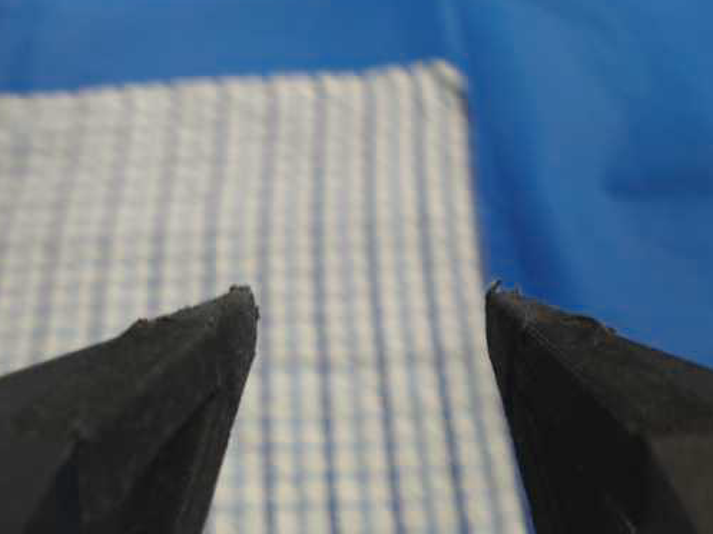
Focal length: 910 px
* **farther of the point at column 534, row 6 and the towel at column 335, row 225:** the point at column 534, row 6
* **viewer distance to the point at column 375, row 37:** 49.3 centimeters
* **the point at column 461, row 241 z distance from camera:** 42.3 centimeters
